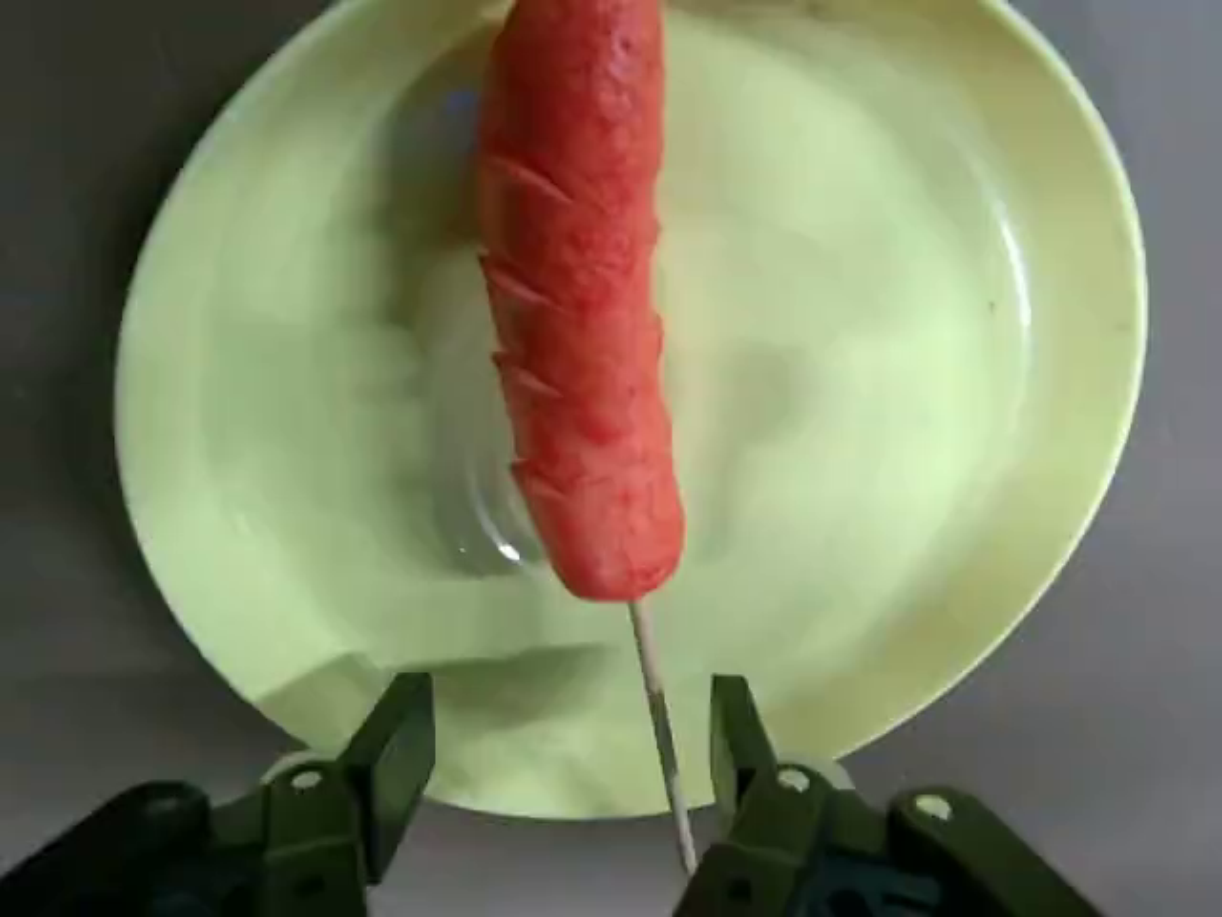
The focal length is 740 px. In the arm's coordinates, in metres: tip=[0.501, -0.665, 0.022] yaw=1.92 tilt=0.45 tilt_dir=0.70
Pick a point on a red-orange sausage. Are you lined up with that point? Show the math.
Red-orange sausage: at (571, 285)
Spot straight below the gripper: (565, 636)
Gap right in the image ≈ 0.003 m
Gap up in the image ≈ 0.092 m
Image right, in the arm's axes = (cos(yaw), sin(yaw)) = (cos(1.92), sin(1.92)) = (-0.342, 0.940)
Image up, in the arm's axes = (-sin(yaw), cos(yaw)) = (-0.940, -0.342)
Move = gap right × image right + gap up × image up = 0.003 × (-0.342, 0.940) + 0.092 × (-0.940, -0.342) = (-0.088, -0.029) m
Target = tip + move = (0.501, -0.665) + (-0.088, -0.029) = (0.413, -0.694) m
Distance to move = √((-0.088)² + (-0.029)²) = 0.093 m
Lined up (within 0.02 m)? 0.093 ≥ 0.02, so no
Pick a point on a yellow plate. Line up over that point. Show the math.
Yellow plate: at (917, 381)
Spot straight below the gripper: (565, 636)
Gap right in the image ≈ 0.076 m
Gap up in the image ≈ 0.060 m
Image right, in the arm's axes = (cos(yaw), sin(yaw)) = (cos(1.92), sin(1.92)) = (-0.342, 0.940)
Image up, in the arm's axes = (-sin(yaw), cos(yaw)) = (-0.940, -0.342)
Move = gap right × image right + gap up × image up = 0.076 × (-0.342, 0.940) + 0.060 × (-0.940, -0.342) = (-0.082, 0.051) m
Target = tip + move = (0.501, -0.665) + (-0.082, 0.051) = (0.419, -0.614) m
Distance to move = √((-0.082)² + 0.051²) = 0.097 m
Lined up before the move (within 0.02 m)? 0.097 ≥ 0.02, so no
